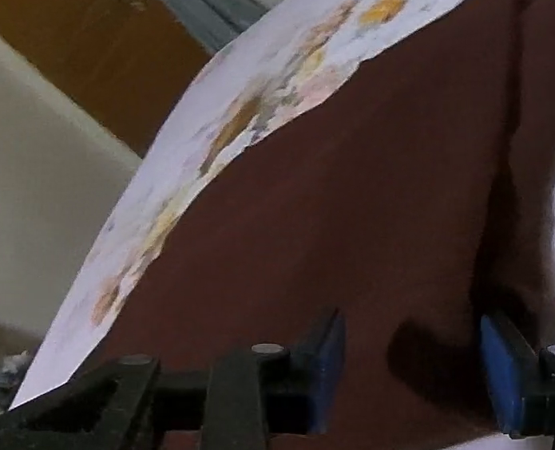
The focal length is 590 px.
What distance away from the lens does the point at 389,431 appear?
0.508ft

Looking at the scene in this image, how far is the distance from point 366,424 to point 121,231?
81.7 centimetres

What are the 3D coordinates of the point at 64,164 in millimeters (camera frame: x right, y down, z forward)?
(-1013, -261, 2670)

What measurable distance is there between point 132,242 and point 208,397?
72.5 centimetres

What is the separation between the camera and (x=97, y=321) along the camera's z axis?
0.702 m

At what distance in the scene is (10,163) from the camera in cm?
249.4

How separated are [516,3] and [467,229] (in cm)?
14.6

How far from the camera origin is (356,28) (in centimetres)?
54.4

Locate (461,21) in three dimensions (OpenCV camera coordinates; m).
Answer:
(0.096, -0.109, 0.294)

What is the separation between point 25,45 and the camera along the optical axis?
2.523 m

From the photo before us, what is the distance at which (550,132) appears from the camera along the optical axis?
198 mm

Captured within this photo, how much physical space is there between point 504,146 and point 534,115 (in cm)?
1.8

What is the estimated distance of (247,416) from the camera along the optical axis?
79 mm

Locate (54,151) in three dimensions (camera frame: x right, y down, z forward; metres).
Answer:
(-1.060, -0.318, 2.654)

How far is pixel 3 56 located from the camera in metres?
2.580

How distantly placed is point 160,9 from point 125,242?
1575mm

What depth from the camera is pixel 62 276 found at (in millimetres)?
2502
